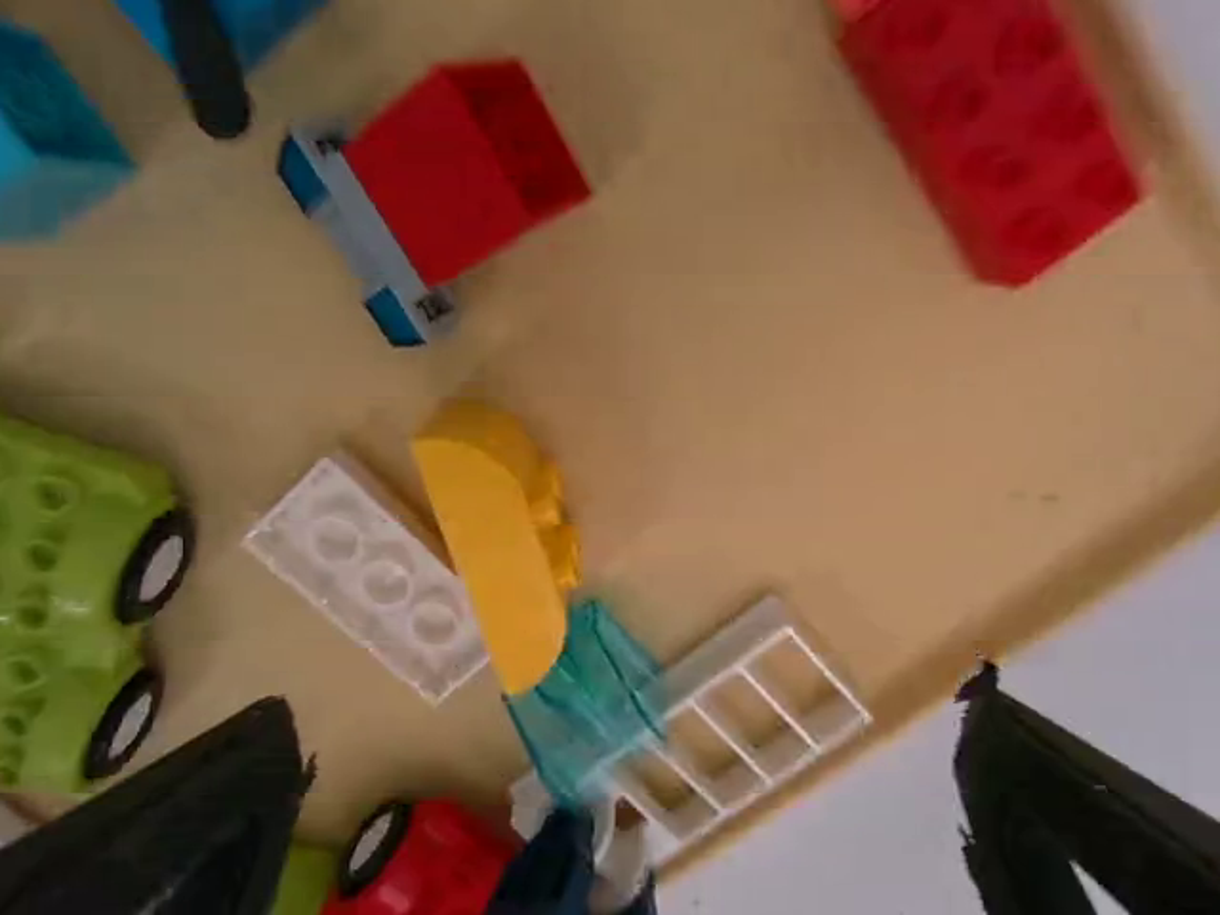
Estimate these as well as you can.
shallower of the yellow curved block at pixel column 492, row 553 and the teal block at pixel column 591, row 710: yellow curved block
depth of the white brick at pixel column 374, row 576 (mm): 184
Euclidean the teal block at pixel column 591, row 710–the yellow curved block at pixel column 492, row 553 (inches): 2
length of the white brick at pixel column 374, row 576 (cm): 6
